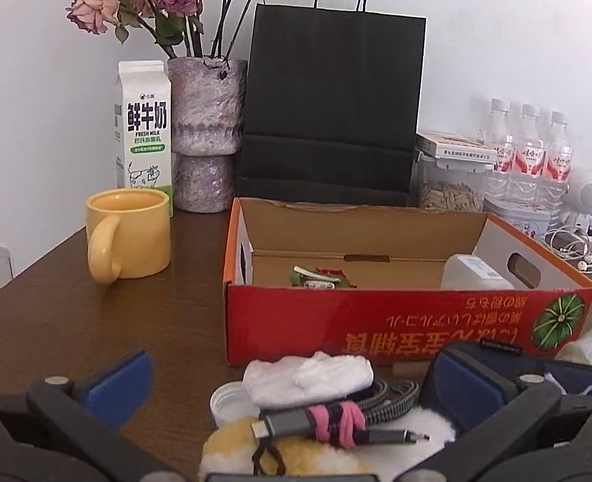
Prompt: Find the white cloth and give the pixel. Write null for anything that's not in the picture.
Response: column 309, row 376

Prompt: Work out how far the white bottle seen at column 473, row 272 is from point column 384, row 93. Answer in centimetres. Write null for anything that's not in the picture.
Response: 34.6 cm

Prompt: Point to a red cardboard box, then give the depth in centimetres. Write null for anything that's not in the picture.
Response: column 404, row 323, 32.7 cm

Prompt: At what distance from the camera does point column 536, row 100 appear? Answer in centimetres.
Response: 70.0 cm

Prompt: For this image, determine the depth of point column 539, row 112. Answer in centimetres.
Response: 68.9 cm

